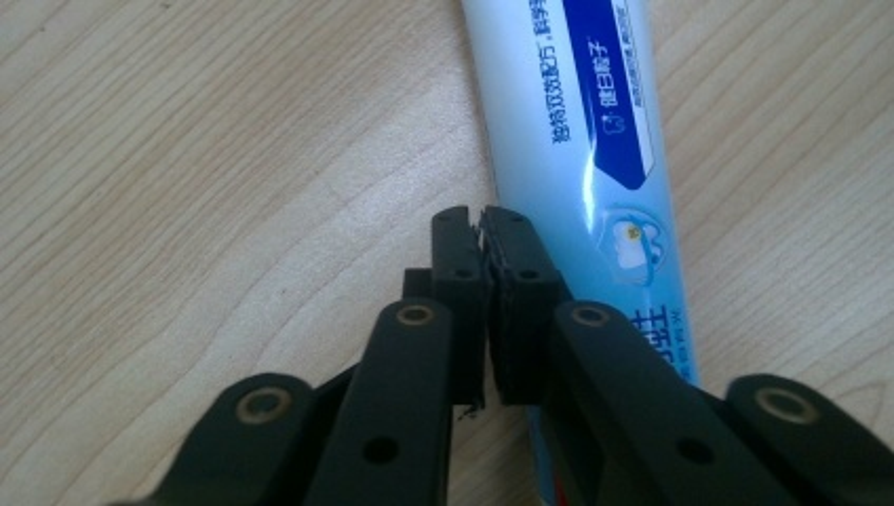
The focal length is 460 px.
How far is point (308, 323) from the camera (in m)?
0.125
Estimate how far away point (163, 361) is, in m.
0.126
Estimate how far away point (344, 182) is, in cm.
12.6
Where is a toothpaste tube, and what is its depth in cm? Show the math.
Pixel: (564, 51)
Opposite edges: (500, 203), (667, 179)
Apparent span = sqrt((667 - 500)^2 + (203 - 179)^2) = 169 px
Real span ≈ 3.6 cm
Depth = focal length * real span / apparent span = 460 * 3.6 / 169 = 9.8 cm
